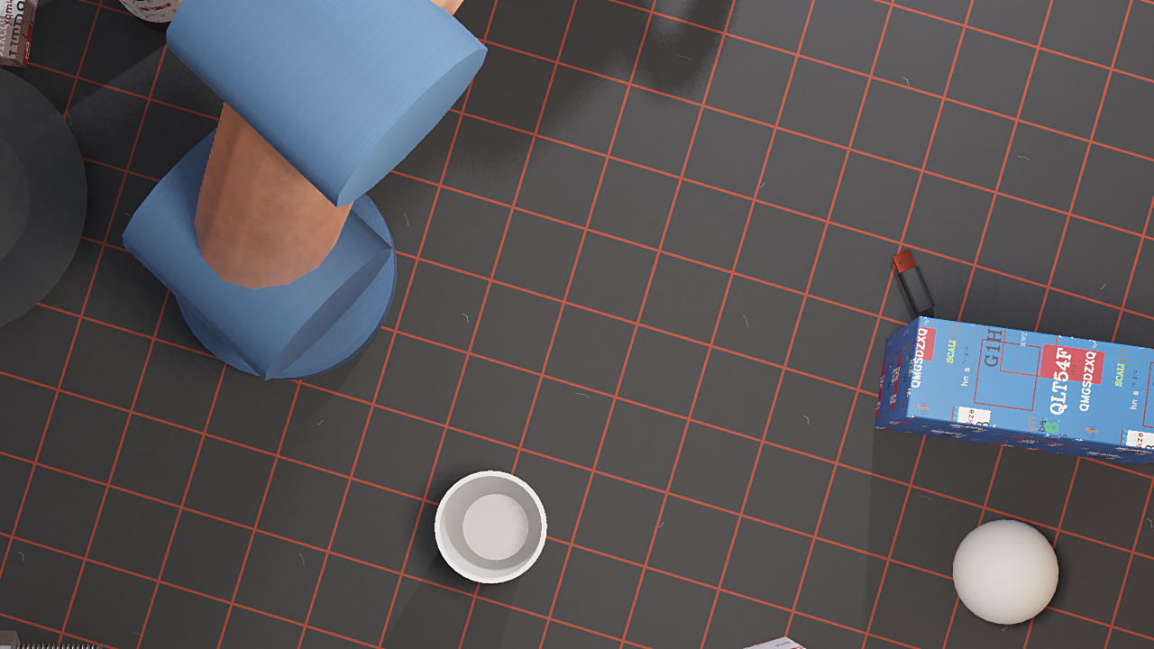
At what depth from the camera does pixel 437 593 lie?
6.045ft

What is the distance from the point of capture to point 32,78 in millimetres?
1869

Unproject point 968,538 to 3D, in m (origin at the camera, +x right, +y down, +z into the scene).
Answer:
(0.249, 0.136, 1.801)

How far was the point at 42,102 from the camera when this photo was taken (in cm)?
185.3

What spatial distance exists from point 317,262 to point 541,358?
0.863 ft

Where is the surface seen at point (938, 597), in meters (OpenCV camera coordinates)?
(0.235, 0.177, 1.839)

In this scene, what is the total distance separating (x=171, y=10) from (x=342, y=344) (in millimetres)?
239

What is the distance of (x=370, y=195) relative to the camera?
1862mm

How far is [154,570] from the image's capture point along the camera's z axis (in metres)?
1.845

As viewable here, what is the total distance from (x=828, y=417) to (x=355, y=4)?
0.589m

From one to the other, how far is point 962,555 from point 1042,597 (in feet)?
0.185

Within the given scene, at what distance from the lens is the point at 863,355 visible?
1.851 meters

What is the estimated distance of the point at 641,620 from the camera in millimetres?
1840

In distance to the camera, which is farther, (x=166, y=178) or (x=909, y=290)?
(x=909, y=290)

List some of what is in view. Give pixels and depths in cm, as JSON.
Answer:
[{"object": "cup", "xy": [490, 526], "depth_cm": 184.1}, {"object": "plug", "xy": [912, 282], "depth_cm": 184.4}]

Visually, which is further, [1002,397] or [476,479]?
[476,479]

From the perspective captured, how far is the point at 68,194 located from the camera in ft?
6.071

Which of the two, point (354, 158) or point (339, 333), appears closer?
point (354, 158)
